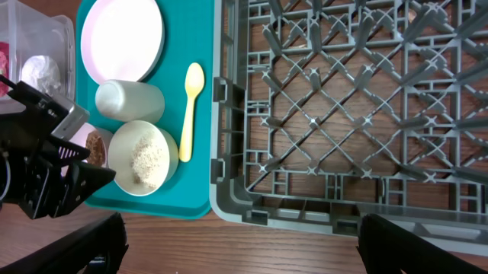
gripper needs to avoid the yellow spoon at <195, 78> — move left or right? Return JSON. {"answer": "right"}
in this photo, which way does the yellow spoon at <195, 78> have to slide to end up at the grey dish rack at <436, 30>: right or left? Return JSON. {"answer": "right"}
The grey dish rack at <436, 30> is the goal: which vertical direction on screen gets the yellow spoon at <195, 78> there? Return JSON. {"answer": "up"}
